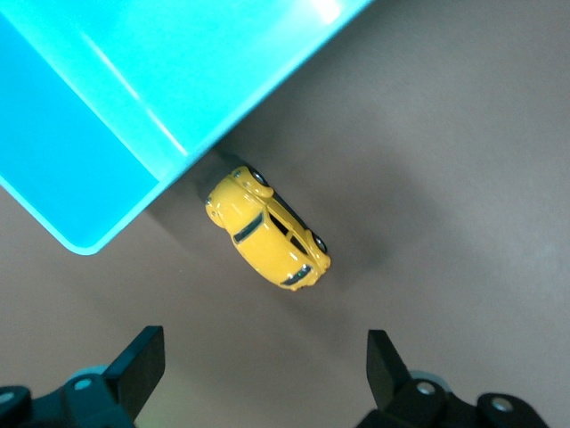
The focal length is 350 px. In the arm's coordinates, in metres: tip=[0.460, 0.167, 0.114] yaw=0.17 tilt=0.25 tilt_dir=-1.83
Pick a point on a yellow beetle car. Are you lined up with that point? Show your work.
Yellow beetle car: at (267, 229)
Going straight down, the gripper lands at: (286, 264)
Gap right in the picture ≈ -0.013 m
Gap up in the picture ≈ 0.027 m
Picture right, in the arm's axes = (cos(yaw), sin(yaw)) = (cos(0.17), sin(0.17)) = (0.986, 0.169)
Picture up, in the arm's axes = (-sin(yaw), cos(yaw)) = (-0.169, 0.986)
Move = gap right × picture right + gap up × picture up = -0.013 × (0.986, 0.169) + 0.027 × (-0.169, 0.986) = (-0.017, 0.024) m
New position = tip + move = (0.460, 0.167) + (-0.017, 0.024) = (0.443, 0.191) m
Length of the move = √((-0.017)² + 0.024²) = 0.029 m
Lined up (within 0.02 m)? 0.029 ≥ 0.02, so no
